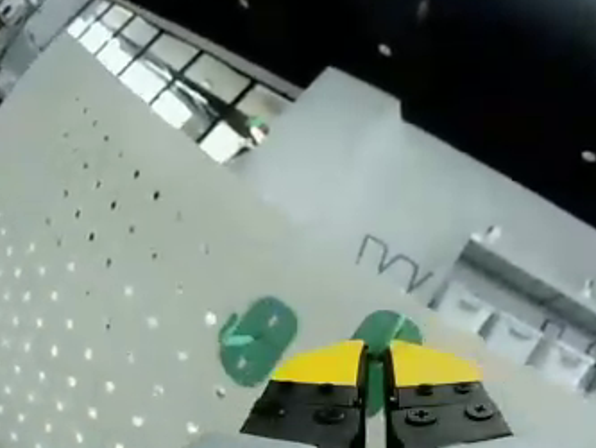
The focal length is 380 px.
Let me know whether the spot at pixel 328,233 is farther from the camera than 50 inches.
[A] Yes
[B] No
A
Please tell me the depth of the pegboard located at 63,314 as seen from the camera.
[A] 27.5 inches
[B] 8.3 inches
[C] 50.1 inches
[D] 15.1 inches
B
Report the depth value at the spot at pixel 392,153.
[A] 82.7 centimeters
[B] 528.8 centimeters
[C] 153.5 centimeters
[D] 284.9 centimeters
D
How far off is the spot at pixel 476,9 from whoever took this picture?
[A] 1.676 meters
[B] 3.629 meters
A
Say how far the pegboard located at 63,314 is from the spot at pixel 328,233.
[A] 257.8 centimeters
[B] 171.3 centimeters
A
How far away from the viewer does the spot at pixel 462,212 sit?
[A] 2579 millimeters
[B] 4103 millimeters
A
